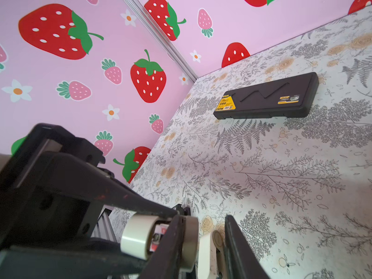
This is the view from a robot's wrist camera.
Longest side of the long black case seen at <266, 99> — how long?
0.244 metres.
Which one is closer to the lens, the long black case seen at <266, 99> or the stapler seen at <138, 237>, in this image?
The stapler.
